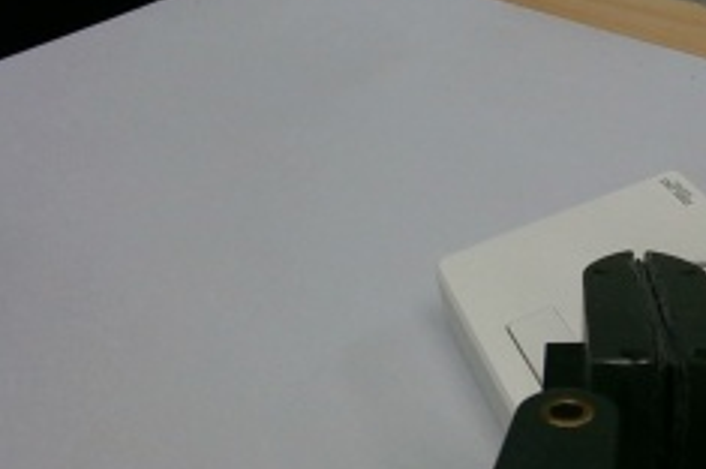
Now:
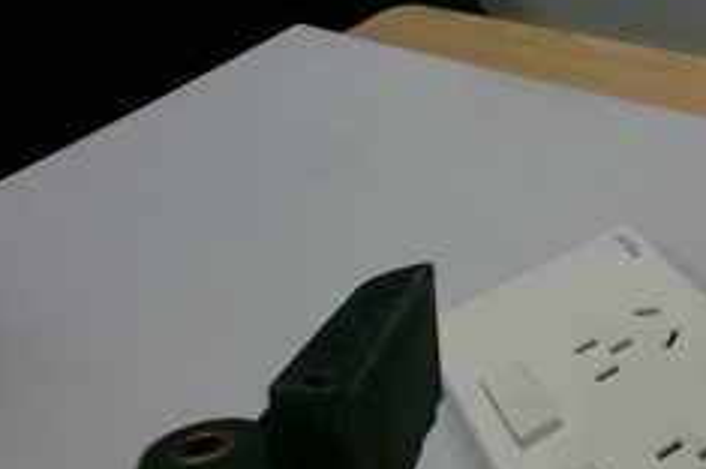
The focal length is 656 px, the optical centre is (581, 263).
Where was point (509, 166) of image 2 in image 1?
[535, 105]
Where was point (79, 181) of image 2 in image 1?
[51, 83]
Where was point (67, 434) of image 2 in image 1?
[13, 353]
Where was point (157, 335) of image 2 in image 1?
[128, 252]
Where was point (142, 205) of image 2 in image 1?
[121, 113]
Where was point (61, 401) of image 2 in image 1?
[10, 315]
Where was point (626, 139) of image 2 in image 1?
[665, 88]
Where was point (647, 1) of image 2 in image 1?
out of view
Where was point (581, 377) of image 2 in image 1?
hidden
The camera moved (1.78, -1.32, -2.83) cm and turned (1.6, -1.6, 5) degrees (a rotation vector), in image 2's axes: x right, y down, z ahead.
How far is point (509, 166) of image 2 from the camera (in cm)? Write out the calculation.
Same point in image 1: (535, 105)
Lens distortion: small
With the camera's turn undone = (535, 105) rotated by (-1.6, 1.6, -5) degrees = (541, 128)
Shift in y = 128 - 166 = -38 px
Pixels from centre = 128 - 263 = -135 px
Depth = (focal length * move down - pixels from centre * move ahead) / shift = (656 * (-1.32) - (-135) * (-2.83)) / (-38) = (-865.92 - 382.05) / (-38) = -1247.97 / (-38) = 32.8 cm
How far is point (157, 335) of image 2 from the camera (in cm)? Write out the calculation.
Same point in image 1: (128, 252)
Lens distortion: small
With the camera's turn undone = (128, 252) rotated by (-1.6, 1.6, -5) degrees = (156, 308)
Shift in y = 308 - 335 = -27 px
Pixels from centre = 308 - 263 = 45 px
Depth = (focal length * move down - pixels from centre * move ahead) / shift = (656 * (-1.32) - 45 * (-2.83)) / (-27) = (-865.92 - (-127.35)) / (-27) = -738.57 / (-27) = 27.4 cm
